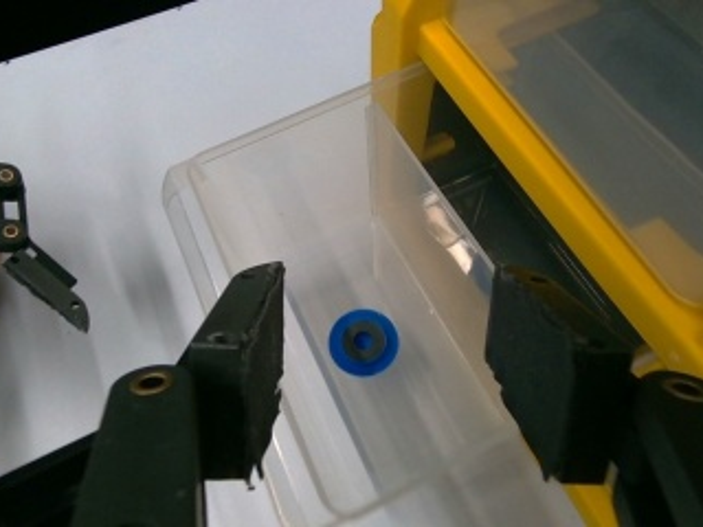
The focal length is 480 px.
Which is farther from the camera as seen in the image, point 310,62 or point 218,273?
point 310,62

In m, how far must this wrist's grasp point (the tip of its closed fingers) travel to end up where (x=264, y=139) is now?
0.079

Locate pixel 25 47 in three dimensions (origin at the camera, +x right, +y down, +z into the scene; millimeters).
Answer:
(-253, -168, 361)

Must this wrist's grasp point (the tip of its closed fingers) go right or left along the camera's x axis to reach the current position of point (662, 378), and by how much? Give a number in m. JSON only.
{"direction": "right", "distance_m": 0.039}

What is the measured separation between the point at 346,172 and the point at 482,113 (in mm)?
70

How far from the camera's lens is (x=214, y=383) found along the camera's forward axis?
0.231 feet

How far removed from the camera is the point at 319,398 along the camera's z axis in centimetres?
22.1

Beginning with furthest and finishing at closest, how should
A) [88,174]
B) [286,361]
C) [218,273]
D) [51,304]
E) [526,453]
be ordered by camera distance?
[88,174], [286,361], [526,453], [51,304], [218,273]

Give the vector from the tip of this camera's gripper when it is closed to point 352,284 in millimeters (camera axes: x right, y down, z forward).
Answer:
(-6, 4, 135)

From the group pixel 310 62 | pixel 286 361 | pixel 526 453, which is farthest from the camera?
pixel 310 62

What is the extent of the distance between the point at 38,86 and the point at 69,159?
0.244ft

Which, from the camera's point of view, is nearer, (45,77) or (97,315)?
(97,315)

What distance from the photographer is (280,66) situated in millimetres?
320

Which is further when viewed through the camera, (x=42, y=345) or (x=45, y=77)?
(x=45, y=77)

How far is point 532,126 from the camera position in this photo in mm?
135

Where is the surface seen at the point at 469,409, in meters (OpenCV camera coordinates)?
(0.053, 0.066, 0.217)

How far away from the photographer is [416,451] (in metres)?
0.210

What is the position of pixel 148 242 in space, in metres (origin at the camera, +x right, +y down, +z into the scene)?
(-0.113, -0.012, 0.263)

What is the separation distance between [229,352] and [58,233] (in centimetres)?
24.9

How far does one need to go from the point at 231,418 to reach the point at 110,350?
0.194m

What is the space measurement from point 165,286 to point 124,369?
47mm

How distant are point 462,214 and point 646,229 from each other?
139 mm

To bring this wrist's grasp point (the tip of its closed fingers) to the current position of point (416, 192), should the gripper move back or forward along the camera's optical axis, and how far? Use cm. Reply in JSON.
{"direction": "forward", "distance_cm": 6.0}

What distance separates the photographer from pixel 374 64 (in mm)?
190

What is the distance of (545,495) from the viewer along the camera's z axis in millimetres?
200

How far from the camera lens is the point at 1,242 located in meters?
0.178

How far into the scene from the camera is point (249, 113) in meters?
0.302
